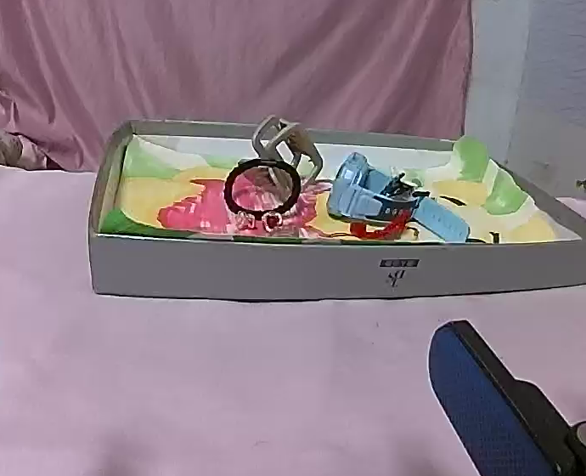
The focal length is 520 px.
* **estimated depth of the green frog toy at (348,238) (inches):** no green frog toy in view
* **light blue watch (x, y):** (379,203)
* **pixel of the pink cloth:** (137,401)
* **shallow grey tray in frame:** yep
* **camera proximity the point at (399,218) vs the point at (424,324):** point at (424,324)
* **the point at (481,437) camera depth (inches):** 3.7
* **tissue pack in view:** nope
